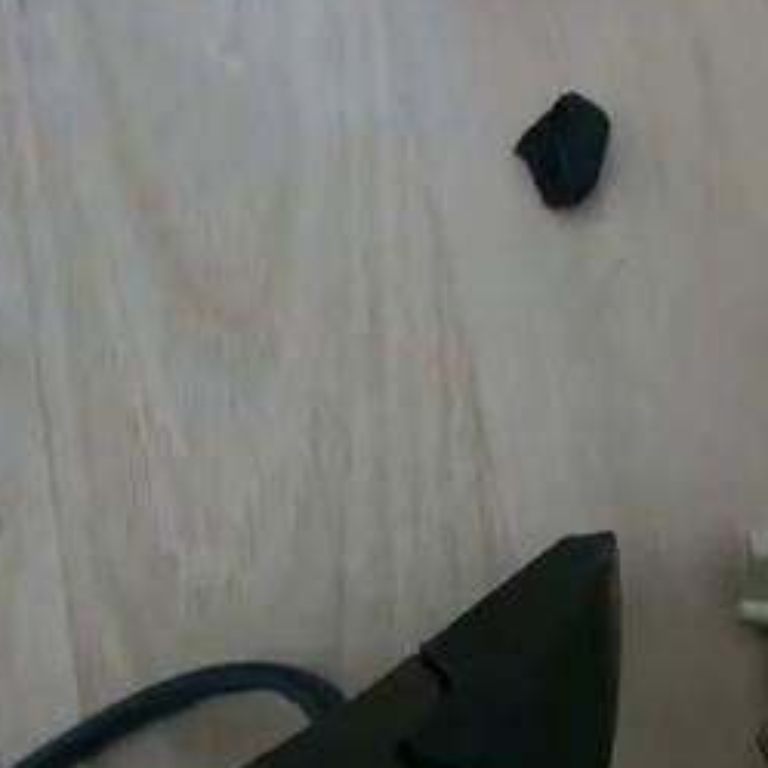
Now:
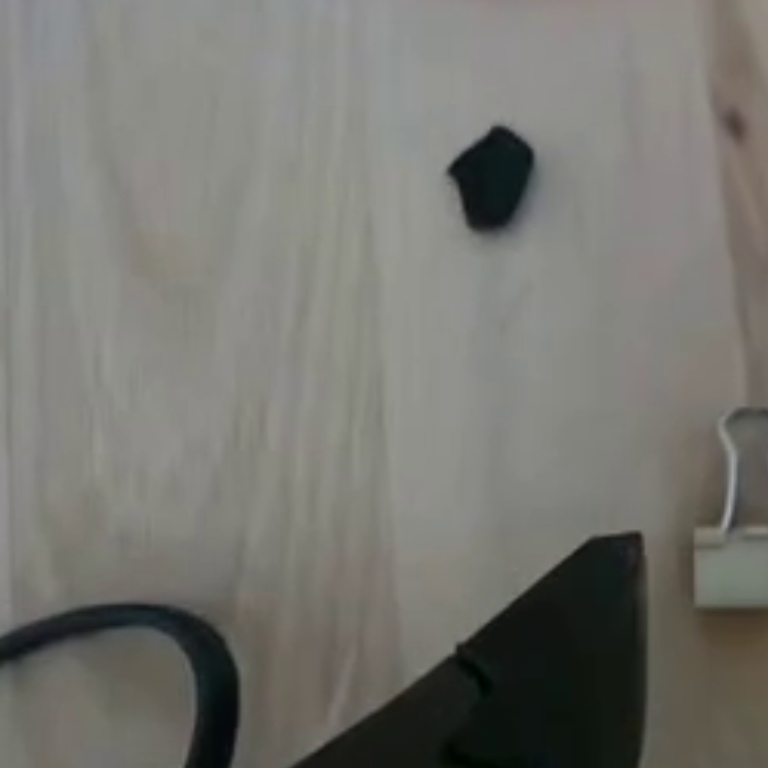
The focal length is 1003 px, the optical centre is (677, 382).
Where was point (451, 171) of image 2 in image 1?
[518, 149]
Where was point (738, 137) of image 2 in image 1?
out of view
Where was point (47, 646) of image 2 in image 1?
[127, 730]
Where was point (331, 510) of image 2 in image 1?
[436, 532]
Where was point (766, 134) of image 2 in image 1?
out of view
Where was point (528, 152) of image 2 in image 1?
[603, 118]
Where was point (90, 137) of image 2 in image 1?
[111, 155]
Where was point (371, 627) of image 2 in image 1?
hidden
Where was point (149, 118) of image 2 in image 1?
[175, 129]
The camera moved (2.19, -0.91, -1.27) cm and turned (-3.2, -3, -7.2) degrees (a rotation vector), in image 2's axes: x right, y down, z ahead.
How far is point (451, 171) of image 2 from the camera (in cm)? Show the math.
In image 1: (518, 149)
Lens distortion: small
With the camera's turn undone = (518, 149) rotated by (3.2, 3, 7.2) degrees = (603, 76)
Disparity in x = 603 − 451 = 152 px
Pixels from centre = 603 − 677 = -74 px
Depth = (focal length × move right − pixels from centre × move ahead) ÷ disparity = (1003 × 2.19 − (-74) × (-1.27)) ÷ 152 = (2196.57 − 93.98) ÷ 152 = 2102.59 ÷ 152 = 13.8 cm
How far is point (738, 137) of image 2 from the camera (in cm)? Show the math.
In image 1: out of view, so can't triangulate
Depth by eye ≈ 13.9 cm
